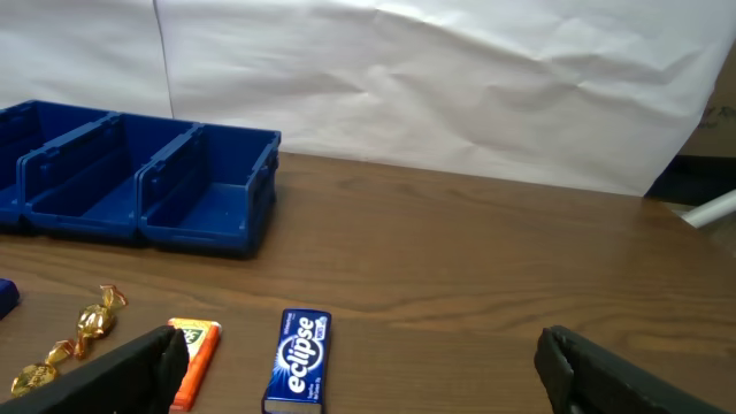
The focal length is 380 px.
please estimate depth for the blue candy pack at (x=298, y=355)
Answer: Around 10.1 inches.
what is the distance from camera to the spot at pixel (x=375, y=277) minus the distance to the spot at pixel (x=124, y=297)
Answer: Around 2.7 inches.
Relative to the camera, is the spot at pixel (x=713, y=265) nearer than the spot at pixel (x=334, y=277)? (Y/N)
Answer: N.
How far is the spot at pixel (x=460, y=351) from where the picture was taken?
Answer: Around 12.3 inches.
